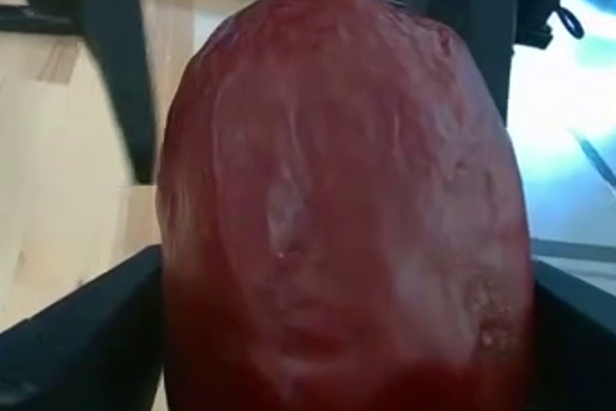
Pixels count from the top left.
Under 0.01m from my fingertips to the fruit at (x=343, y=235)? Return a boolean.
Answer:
false
